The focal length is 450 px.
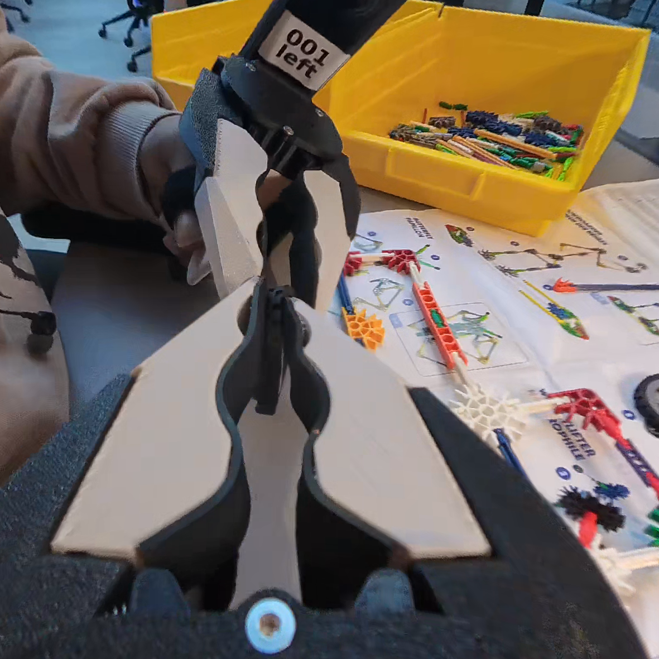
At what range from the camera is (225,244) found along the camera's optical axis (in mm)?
163

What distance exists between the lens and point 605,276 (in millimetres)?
356

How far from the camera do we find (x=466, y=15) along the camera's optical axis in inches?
21.46

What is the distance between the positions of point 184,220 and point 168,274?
12.9 centimetres

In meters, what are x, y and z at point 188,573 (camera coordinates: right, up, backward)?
(-0.022, -0.038, -0.067)

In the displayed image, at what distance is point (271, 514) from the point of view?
0.654ft

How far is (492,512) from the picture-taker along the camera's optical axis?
72 millimetres

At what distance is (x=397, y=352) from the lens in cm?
28.0

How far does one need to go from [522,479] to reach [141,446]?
0.212 ft

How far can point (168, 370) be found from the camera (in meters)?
0.09

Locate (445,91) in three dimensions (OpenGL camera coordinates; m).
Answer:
(0.140, 0.303, -0.596)

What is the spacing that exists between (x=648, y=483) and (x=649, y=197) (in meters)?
0.32

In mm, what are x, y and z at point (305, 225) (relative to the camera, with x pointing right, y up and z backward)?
(-12, 46, -199)

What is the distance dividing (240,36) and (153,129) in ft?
1.25

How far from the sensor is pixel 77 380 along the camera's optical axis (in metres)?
0.24

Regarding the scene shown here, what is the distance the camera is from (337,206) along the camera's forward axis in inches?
8.45
